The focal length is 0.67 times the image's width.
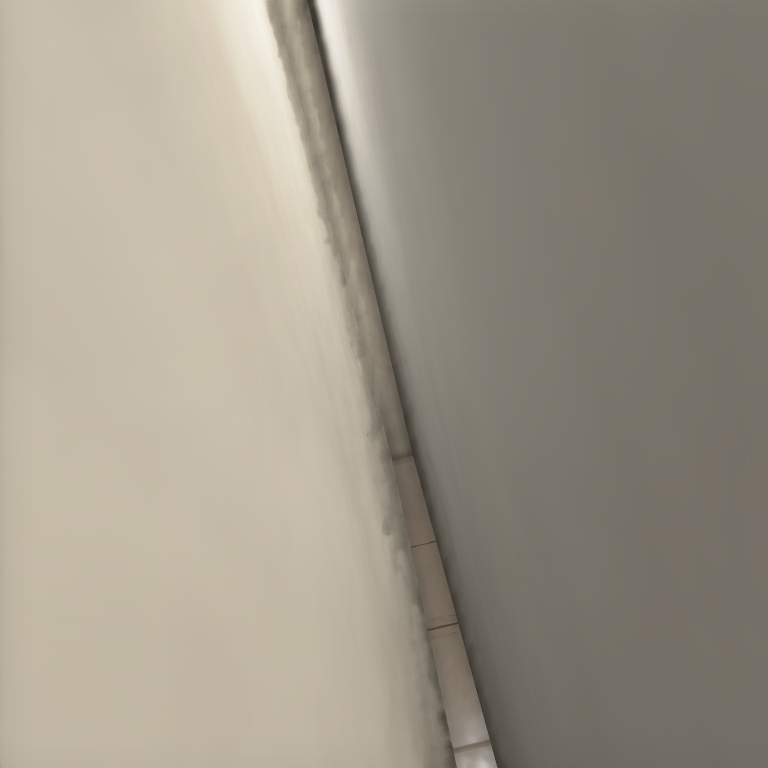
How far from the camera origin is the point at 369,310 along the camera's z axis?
2146 millimetres

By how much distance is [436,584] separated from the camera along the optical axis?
1.852 meters

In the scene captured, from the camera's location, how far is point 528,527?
0.228 m

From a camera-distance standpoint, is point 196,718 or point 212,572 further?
point 212,572

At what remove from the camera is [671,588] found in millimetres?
104

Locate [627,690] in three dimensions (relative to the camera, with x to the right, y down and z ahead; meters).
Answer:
(0.068, 0.086, 0.147)

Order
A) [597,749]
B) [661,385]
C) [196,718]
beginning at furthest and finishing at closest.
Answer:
1. [597,749]
2. [196,718]
3. [661,385]

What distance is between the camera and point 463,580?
2.688ft

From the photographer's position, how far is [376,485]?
0.879 meters

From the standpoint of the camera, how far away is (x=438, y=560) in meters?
1.941

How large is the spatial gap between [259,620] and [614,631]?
10.3cm

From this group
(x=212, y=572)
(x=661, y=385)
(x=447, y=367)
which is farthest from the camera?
(x=447, y=367)

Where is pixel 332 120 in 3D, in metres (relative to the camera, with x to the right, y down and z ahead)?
(-0.176, -0.902, 1.808)

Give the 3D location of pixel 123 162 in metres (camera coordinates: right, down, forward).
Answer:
(-0.070, -0.060, 0.143)

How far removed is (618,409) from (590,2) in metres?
0.072

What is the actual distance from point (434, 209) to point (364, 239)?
154.5 centimetres

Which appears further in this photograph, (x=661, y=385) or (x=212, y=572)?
(x=212, y=572)

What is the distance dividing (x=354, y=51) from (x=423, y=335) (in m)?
0.274

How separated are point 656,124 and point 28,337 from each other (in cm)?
10.1

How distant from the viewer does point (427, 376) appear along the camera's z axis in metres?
0.564

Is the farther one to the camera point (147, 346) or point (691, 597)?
point (147, 346)

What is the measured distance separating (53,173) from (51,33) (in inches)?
1.59

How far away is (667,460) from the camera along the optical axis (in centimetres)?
9.4
